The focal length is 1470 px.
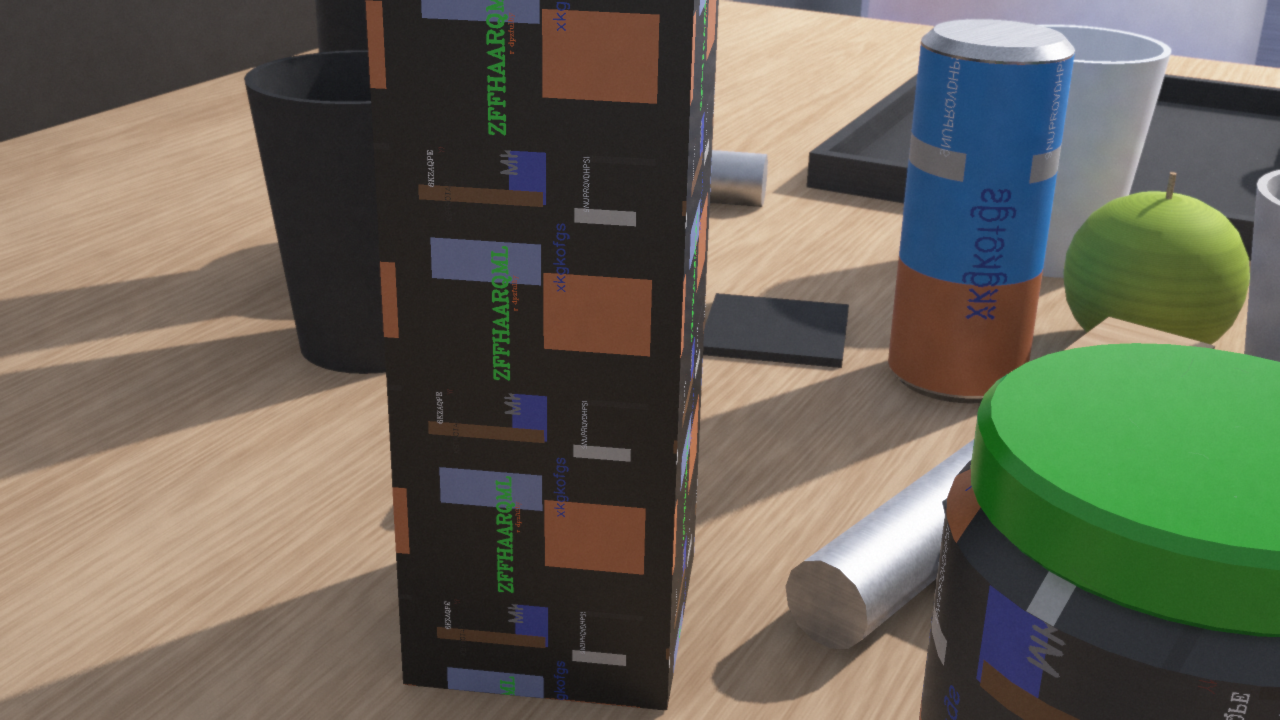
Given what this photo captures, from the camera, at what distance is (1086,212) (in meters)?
0.66

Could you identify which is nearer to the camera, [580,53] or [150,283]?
[580,53]

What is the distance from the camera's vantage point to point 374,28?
0.32 meters

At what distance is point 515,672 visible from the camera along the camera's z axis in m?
0.38

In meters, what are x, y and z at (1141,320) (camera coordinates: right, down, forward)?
(0.191, -0.015, 0.562)

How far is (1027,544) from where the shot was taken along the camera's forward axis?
236mm

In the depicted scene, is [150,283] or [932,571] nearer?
[932,571]

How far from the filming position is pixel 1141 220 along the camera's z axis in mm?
564

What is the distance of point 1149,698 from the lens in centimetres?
22.3

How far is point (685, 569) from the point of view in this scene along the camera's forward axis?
41.4 cm

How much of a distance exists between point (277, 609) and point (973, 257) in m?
0.27

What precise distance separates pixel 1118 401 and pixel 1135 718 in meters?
0.06

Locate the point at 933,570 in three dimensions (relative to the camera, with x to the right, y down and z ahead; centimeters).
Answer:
(8.4, 6.0, 42.2)

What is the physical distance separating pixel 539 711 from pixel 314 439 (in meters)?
0.17

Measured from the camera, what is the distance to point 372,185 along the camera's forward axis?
524 millimetres

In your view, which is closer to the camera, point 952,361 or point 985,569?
point 985,569

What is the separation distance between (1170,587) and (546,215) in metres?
0.16

